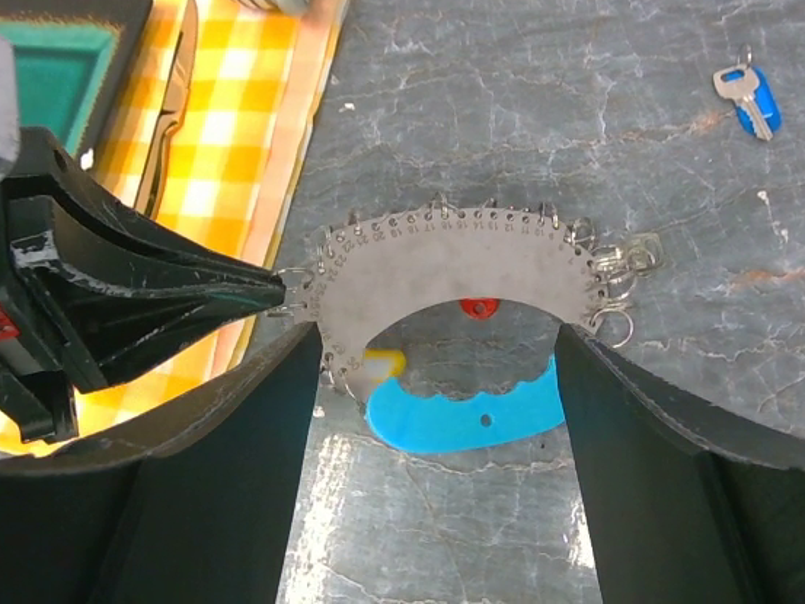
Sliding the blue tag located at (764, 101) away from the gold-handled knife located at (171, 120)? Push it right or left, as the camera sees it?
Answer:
Right.
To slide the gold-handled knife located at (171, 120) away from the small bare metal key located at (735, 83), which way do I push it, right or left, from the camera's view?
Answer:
Left.
